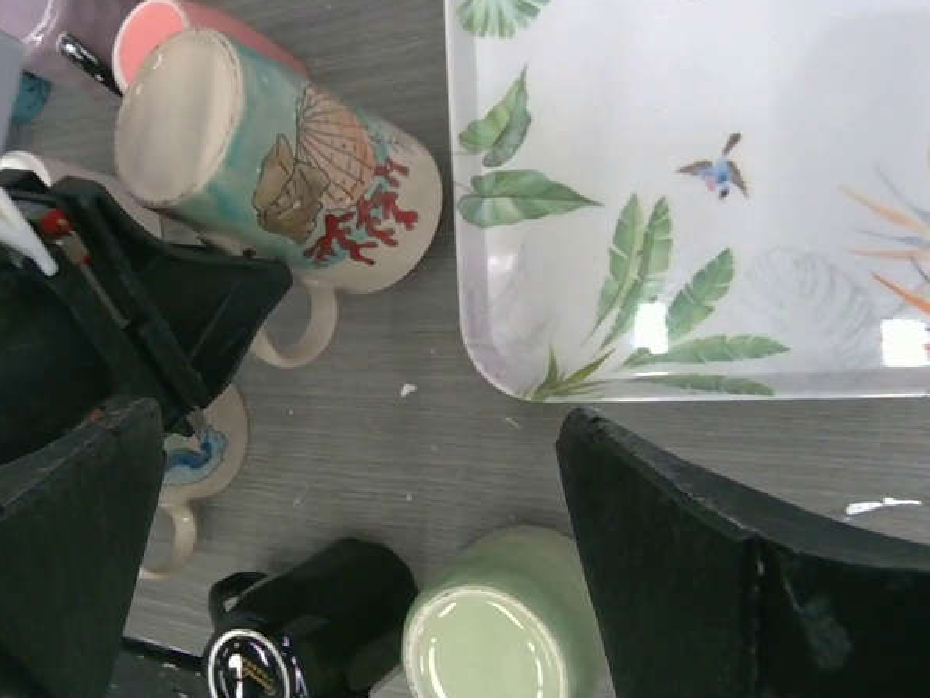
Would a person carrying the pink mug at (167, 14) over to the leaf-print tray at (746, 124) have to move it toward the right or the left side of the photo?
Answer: right
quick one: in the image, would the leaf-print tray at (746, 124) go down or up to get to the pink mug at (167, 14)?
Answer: up
